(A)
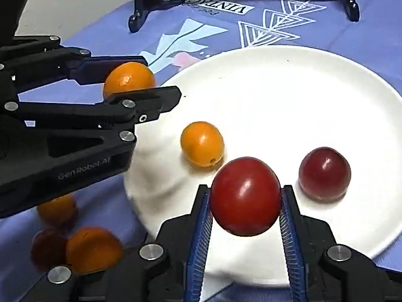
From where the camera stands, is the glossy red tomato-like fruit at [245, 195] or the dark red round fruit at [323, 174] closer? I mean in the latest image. the glossy red tomato-like fruit
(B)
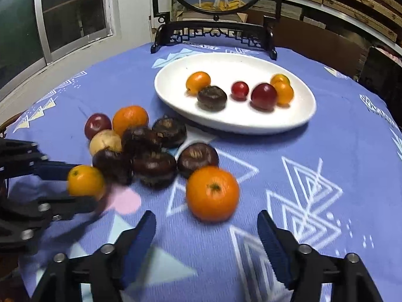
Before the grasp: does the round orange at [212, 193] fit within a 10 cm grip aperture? yes
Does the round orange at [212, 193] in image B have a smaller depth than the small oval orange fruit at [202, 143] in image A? yes
